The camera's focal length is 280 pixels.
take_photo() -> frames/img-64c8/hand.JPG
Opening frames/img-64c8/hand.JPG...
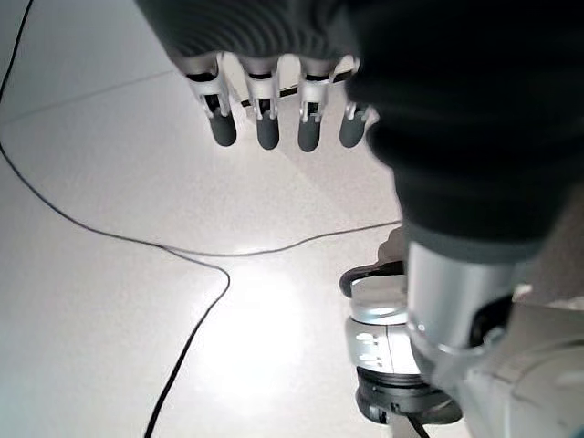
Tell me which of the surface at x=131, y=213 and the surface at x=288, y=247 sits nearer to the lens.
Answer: The surface at x=288, y=247.
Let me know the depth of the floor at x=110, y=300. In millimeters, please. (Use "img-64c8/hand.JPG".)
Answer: 695 millimeters.
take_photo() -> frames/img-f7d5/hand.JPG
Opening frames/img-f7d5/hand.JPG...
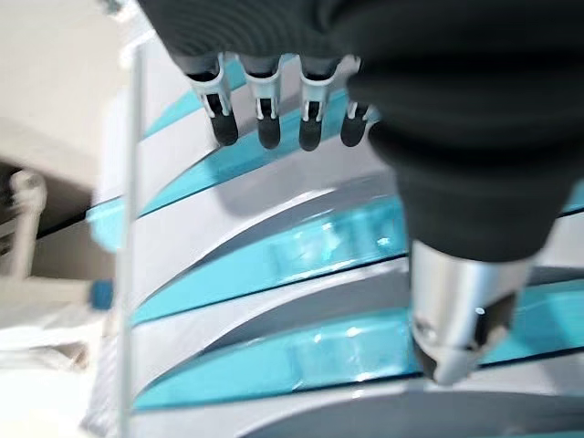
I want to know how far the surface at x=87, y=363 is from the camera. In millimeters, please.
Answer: 1063 millimeters.
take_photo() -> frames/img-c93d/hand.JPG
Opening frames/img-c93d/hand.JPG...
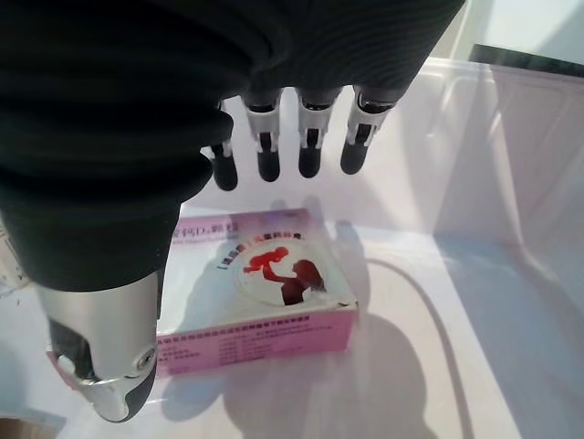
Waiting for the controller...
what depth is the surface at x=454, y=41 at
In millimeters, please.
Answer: 190 millimeters.
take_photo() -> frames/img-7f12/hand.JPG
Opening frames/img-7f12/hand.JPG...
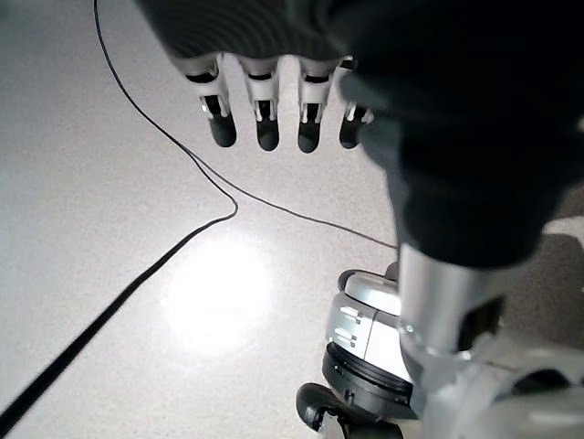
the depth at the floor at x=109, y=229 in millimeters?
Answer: 672 millimeters.
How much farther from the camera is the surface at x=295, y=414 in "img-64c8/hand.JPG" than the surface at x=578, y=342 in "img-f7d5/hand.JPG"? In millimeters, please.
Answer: 456 millimeters.
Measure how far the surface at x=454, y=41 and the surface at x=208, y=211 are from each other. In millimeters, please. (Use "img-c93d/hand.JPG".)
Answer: 211 millimeters.
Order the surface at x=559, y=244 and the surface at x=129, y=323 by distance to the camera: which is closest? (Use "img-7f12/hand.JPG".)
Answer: The surface at x=559, y=244.
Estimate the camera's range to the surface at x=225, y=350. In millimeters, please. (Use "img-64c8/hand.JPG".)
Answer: 634 millimeters.
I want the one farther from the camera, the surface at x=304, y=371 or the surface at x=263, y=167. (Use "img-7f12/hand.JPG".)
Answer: The surface at x=263, y=167.
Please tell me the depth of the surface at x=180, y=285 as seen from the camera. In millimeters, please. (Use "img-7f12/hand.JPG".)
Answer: 623 millimeters.
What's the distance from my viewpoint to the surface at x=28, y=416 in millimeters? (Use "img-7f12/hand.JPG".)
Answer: 614 millimeters.
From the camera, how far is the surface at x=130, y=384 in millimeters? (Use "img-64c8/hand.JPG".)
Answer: 653 millimeters.
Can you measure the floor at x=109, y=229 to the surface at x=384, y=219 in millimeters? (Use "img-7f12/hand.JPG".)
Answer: 633 millimeters.
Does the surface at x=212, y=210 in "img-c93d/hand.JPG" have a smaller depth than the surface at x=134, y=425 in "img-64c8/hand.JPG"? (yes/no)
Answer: Yes.
